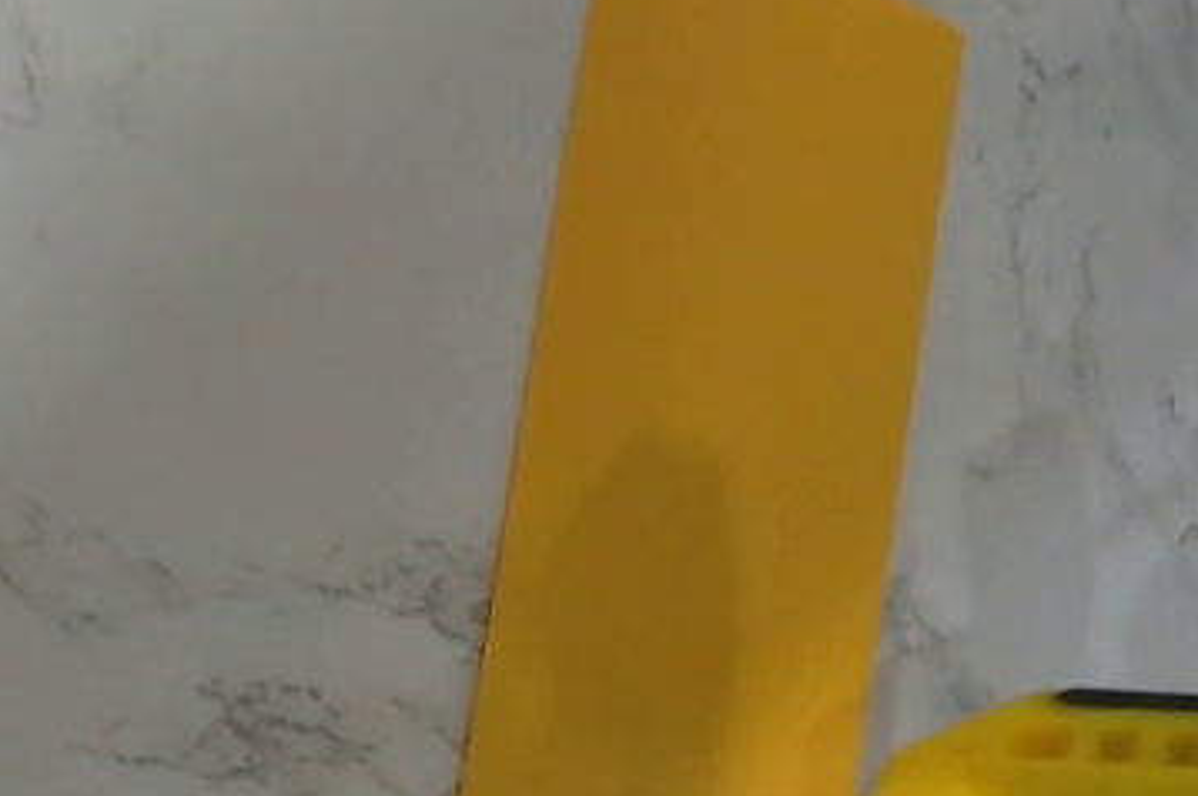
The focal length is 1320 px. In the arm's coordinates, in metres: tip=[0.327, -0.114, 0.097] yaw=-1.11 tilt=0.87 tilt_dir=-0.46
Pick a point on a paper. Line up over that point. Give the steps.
Paper: pixel (660, 780)
Where the gripper would land: (83, 430)
Error right in the picture ≈ 0.103 m
Error up in the picture ≈ -0.076 m
Picture right, in the arm's axes = (cos(yaw), sin(yaw)) = (cos(-1.11), sin(-1.11)) = (0.445, -0.896)
Picture up, in the arm's axes = (-sin(yaw), cos(yaw)) = (0.896, 0.445)
Move = error right × picture right + error up × picture up = 0.103 × (0.445, -0.896) + (-0.076) × (0.896, 0.445) = (-0.022, -0.126) m
Goal = tip + move = (0.327, -0.114) + (-0.022, -0.126) = (0.305, -0.240) m
Distance to move = √((-0.022)² + (-0.126)²) = 0.128 m
Lined up to begin with (within 0.02 m)? 0.128 ≥ 0.02, so no
